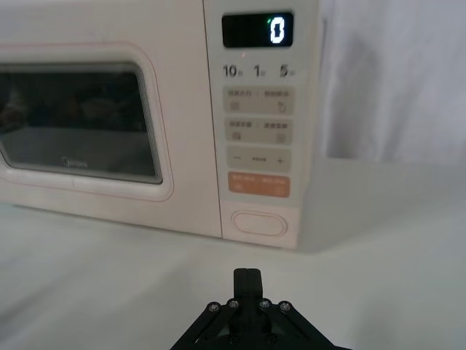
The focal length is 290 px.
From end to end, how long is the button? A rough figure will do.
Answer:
58 millimeters
